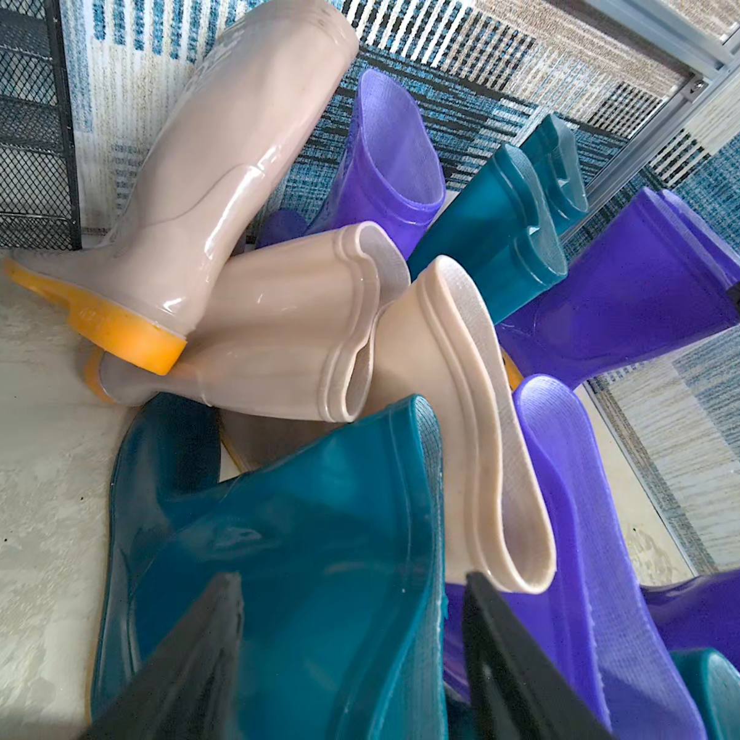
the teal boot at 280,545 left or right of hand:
left
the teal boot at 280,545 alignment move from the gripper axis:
left by 4.1 cm; down by 10.3 cm
